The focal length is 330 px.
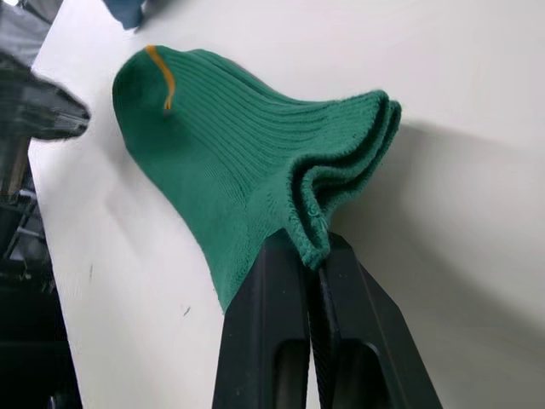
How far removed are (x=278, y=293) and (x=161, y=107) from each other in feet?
0.592

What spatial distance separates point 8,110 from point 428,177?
200 millimetres

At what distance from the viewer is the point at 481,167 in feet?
0.334

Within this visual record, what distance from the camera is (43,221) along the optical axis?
0.318 meters

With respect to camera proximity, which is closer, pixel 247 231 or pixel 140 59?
pixel 247 231

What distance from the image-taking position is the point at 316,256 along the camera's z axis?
0.071 m

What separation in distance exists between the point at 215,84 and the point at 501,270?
0.157 m

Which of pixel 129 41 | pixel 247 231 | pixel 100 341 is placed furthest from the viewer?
pixel 129 41

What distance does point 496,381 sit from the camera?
3.48 inches

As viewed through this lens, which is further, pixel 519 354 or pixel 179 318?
pixel 179 318

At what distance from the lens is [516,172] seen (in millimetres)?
96

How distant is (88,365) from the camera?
0.207 meters

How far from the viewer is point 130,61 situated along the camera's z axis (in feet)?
0.703

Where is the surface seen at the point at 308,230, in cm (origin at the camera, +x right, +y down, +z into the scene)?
(0.9, 0.7, 7.9)

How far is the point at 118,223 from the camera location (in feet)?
0.743

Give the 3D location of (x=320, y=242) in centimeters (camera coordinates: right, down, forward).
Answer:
(1.1, 0.9, 7.4)

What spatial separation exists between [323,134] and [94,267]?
0.640 feet

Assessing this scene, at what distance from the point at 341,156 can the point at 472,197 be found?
43 millimetres

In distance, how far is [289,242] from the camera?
0.248ft

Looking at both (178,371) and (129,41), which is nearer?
(178,371)

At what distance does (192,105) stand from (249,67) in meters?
0.040

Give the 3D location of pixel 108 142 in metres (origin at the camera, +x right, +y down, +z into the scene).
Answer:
(-0.133, -0.048, 0.269)

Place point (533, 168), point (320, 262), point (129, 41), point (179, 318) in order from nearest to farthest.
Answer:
point (320, 262) < point (533, 168) < point (179, 318) < point (129, 41)
